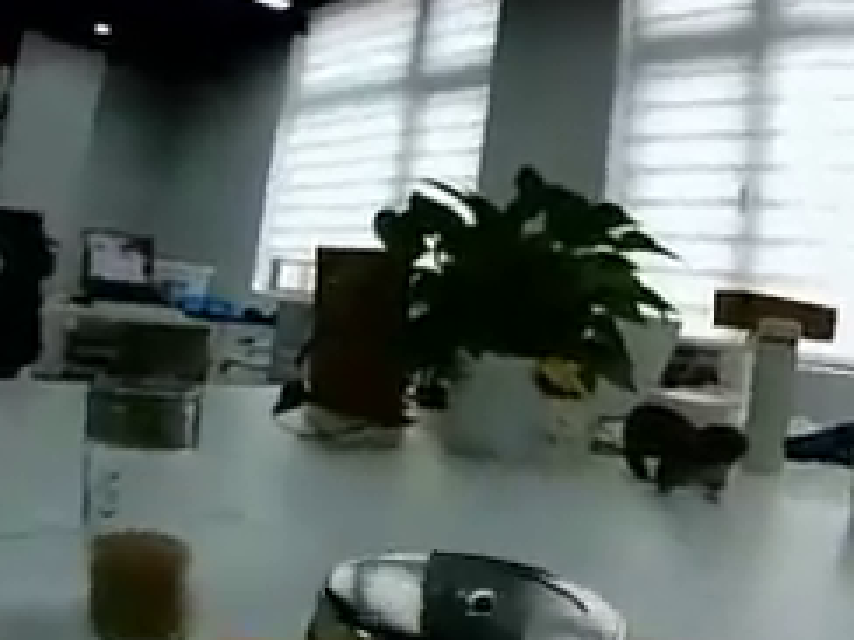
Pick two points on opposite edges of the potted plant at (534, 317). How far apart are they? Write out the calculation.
Actual span ≈ 32.3 cm
Edge pixels: (513, 197), (558, 449)
Span in the image = √((558 - 513)² + (449 - 197)²) = 256 px
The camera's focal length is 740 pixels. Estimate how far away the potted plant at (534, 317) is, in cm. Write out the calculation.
Depth = focal length · actual span / span in the image = 740 · 32.3 / 256 = 93.4 cm
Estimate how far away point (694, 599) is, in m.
0.46
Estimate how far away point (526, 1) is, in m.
2.98
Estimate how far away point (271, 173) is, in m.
4.25
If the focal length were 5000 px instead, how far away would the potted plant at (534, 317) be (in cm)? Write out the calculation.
Depth = focal length · actual span / span in the image = 5000 · 32.3 / 256 = 630.9 cm
